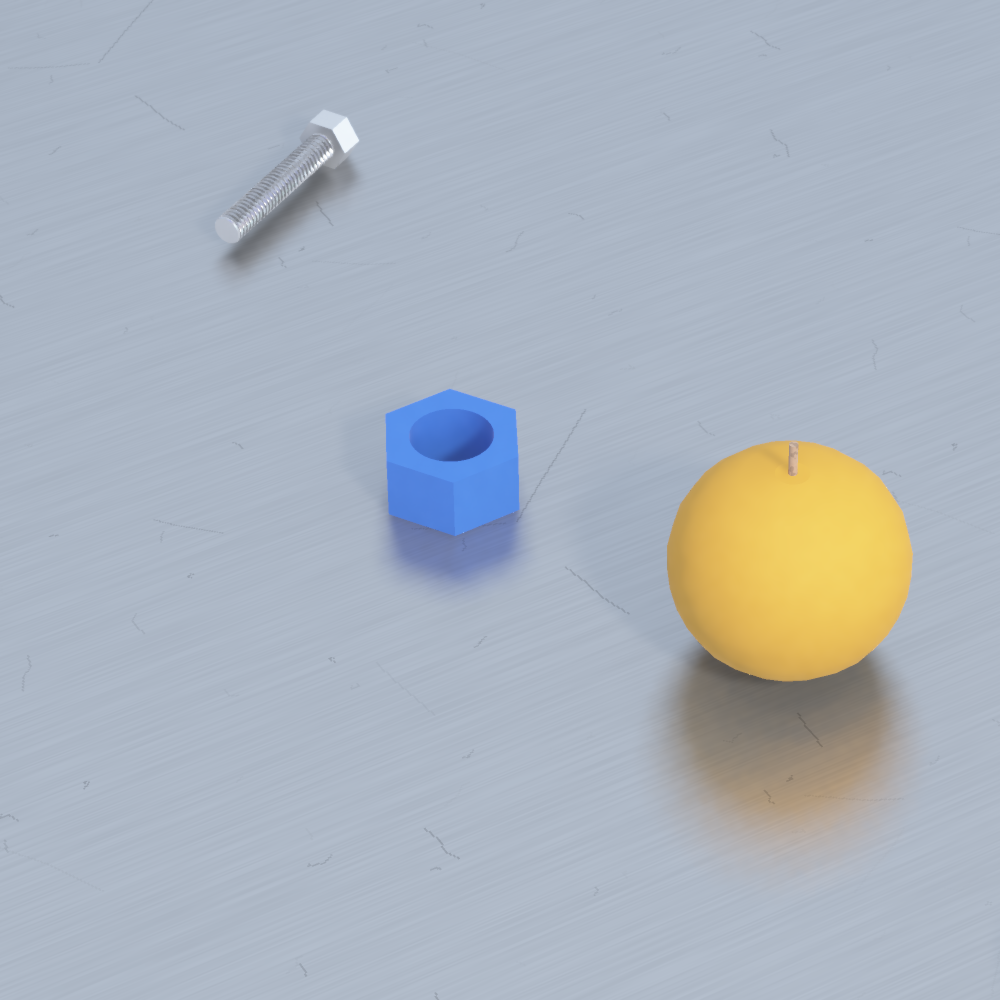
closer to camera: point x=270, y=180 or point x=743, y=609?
Point x=743, y=609
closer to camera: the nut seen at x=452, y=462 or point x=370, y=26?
The nut seen at x=452, y=462
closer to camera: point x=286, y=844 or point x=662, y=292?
Point x=286, y=844
